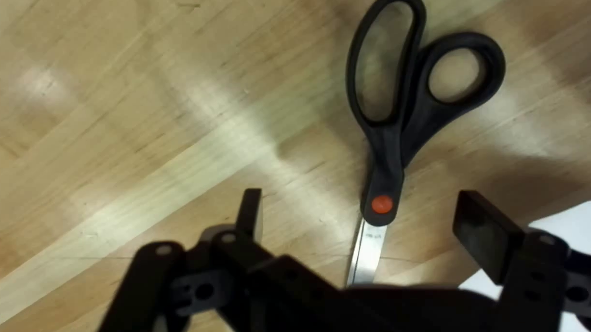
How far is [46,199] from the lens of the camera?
0.227 meters

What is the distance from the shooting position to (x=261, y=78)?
0.184 metres

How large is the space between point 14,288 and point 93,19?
20.8 cm

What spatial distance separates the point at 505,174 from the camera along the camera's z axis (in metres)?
0.187

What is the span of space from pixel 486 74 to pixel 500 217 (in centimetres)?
7.5

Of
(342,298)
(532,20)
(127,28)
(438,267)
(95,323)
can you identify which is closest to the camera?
(342,298)

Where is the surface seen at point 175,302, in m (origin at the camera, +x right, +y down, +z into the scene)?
(-0.036, 0.040, 0.105)

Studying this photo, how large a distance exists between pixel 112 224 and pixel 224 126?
10.4 cm

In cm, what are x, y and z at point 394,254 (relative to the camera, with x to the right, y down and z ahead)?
(5.9, 5.2, 21.0)

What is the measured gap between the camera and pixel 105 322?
0.080 m

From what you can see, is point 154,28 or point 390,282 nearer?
point 154,28

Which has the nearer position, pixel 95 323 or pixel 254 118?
pixel 254 118

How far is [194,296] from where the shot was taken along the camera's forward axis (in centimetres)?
11.1

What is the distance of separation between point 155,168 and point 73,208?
6.7 centimetres

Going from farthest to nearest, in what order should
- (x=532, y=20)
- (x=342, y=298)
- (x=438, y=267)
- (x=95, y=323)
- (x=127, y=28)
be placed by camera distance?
(x=95, y=323) → (x=438, y=267) → (x=127, y=28) → (x=532, y=20) → (x=342, y=298)

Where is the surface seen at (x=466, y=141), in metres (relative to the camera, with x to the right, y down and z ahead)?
(0.089, -0.013, 0.183)

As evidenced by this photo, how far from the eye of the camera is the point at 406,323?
8.3 cm

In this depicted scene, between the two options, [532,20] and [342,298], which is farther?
[532,20]

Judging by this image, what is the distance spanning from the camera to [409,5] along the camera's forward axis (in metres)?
0.157

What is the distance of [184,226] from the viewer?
223 mm

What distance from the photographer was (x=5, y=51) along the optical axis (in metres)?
0.194

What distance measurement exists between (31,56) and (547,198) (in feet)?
0.950

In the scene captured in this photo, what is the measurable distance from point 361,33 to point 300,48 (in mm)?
31
